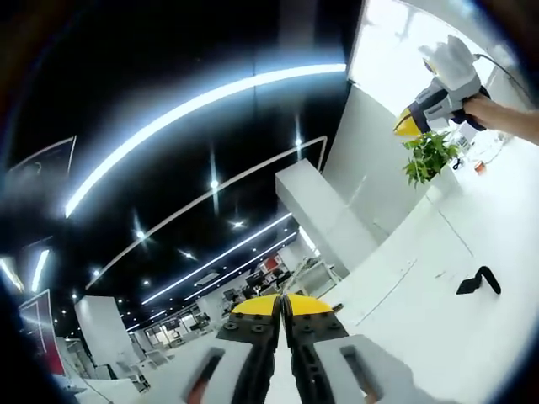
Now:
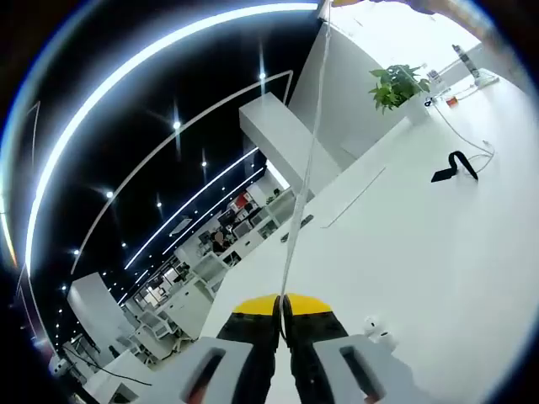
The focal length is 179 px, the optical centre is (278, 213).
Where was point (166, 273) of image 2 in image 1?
[184, 318]
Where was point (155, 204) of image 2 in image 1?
[185, 254]
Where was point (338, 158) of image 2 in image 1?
[371, 229]
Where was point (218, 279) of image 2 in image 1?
hidden
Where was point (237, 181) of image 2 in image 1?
[269, 243]
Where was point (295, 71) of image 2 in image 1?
[329, 136]
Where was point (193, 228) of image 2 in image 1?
[219, 282]
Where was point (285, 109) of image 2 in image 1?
[320, 177]
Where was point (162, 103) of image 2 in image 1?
[200, 161]
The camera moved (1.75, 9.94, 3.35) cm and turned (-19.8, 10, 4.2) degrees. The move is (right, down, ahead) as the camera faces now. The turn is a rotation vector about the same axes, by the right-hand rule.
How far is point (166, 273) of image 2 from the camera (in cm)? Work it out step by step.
Match in image 1: (184, 318)
Lens distortion: too large to triangulate
Depth ≈ 441.9 cm
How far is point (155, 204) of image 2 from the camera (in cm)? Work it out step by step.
Match in image 1: (185, 254)
Lens distortion: too large to triangulate
Depth ≈ 359.6 cm
